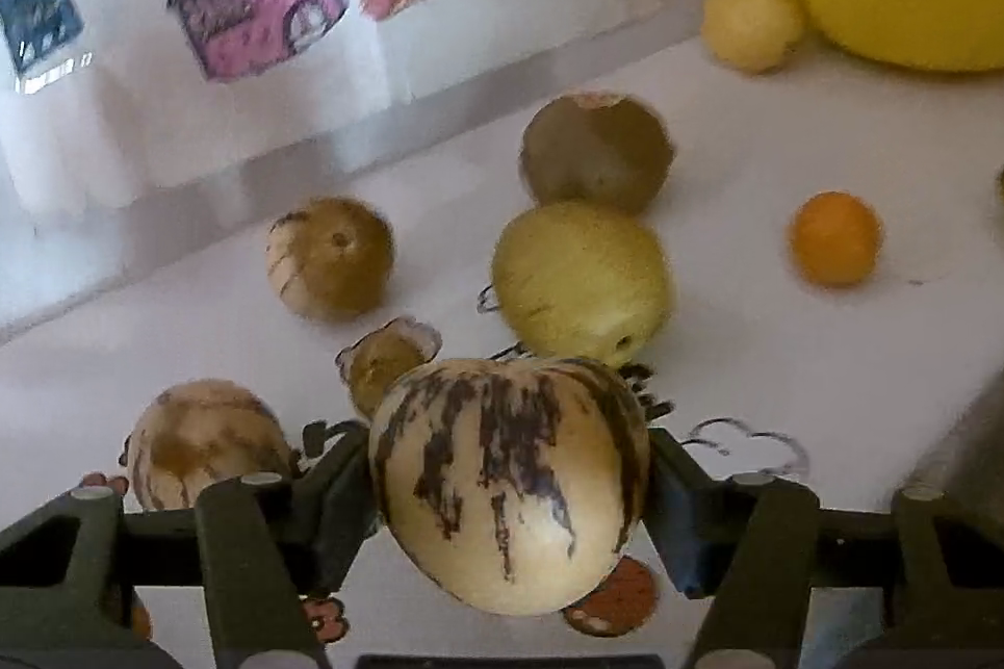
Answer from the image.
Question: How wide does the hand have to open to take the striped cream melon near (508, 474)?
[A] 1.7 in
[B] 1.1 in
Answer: [A]

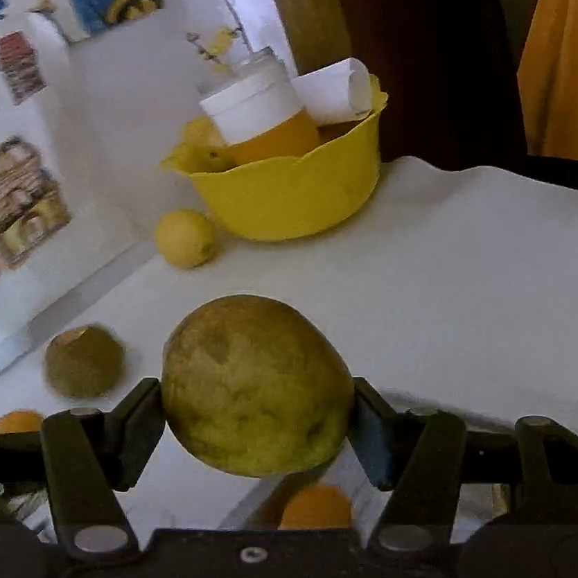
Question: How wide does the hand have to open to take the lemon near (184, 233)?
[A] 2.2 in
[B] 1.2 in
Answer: [A]

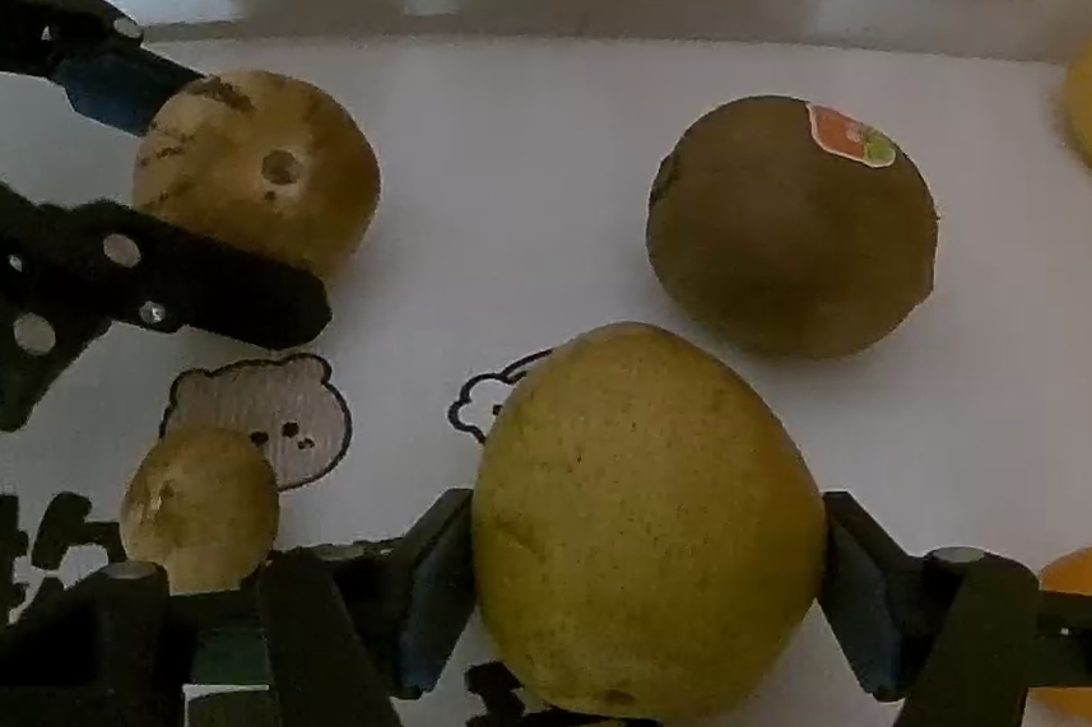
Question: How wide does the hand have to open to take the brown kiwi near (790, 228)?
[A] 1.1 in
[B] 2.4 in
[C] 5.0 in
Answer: [B]

